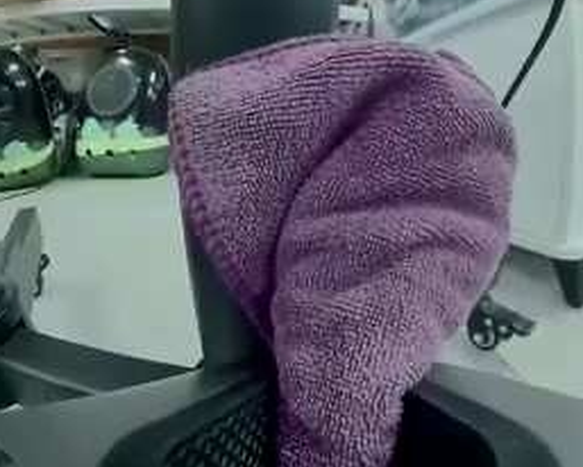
quick check: the spot at pixel [504, 359] or the cloth at [352, 282] closer to cam?
cloth at [352, 282]

How far is the white counter at [579, 125] beyond the spot at pixel [330, 452] as seen from the camera, in inches? Just the number.
9.0

How far from the camera would you say the spot at pixel [575, 1] is, in inches? Just the number.
10.3

What's the range from the camera to the spot at pixel [407, 209], in inches? Just the number.
3.3

what is distance of the spot at pixel [452, 268] to the camera
Use inches. Just the number.
3.2

Could you estimate how far the spot at pixel [364, 323] is from the camera, in inches? Just the number.
3.1

What's the straight distance from the spot at pixel [452, 268] over to the cloth at [352, 282], in inches? Just the number.
1.0

What's the distance to the spot at pixel [348, 130] from the camera position, in inches? Just the number.
3.4

